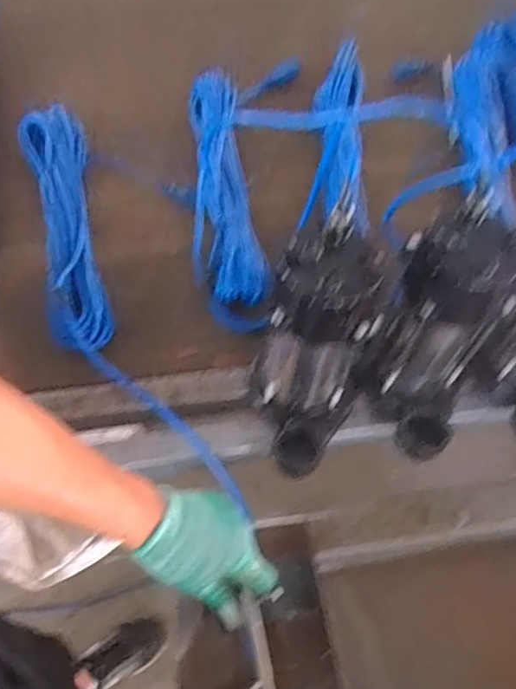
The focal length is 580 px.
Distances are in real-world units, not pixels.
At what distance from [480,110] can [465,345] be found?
443 mm

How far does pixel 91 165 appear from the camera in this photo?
0.83m

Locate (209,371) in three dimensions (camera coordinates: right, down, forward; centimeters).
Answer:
(-6.0, 3.5, 70.1)

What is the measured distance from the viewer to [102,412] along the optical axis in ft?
2.20

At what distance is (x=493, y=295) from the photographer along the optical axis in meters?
0.50

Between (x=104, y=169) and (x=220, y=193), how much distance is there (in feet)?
0.62

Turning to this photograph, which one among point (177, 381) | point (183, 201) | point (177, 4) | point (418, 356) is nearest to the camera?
point (418, 356)

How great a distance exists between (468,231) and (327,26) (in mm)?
686

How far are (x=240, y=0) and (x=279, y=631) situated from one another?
1061mm

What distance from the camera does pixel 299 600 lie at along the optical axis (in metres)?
0.56

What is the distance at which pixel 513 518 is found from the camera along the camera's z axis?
0.66 m

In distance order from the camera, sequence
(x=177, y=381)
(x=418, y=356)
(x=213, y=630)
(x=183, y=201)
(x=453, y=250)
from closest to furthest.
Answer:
(x=453, y=250), (x=418, y=356), (x=177, y=381), (x=213, y=630), (x=183, y=201)

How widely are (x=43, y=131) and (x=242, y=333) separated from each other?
0.38m

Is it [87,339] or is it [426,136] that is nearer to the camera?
[87,339]

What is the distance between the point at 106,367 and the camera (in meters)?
0.68

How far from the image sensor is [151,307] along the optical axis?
732 mm

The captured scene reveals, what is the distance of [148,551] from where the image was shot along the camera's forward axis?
471mm

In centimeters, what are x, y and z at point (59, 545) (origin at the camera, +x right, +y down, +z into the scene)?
(-42.0, 42.3, 115.0)

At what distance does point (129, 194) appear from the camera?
83.4cm

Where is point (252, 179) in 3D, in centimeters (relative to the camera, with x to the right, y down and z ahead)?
(-1.1, -22.3, 85.6)

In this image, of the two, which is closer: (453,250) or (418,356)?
(453,250)

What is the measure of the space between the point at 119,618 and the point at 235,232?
939 mm

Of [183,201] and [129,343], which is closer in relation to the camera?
[129,343]
